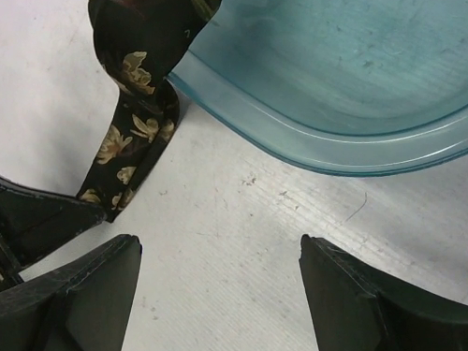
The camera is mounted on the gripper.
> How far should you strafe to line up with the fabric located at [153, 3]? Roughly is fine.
28 mm to the left
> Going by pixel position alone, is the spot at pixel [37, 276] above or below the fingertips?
below
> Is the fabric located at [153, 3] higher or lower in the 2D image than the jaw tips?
higher
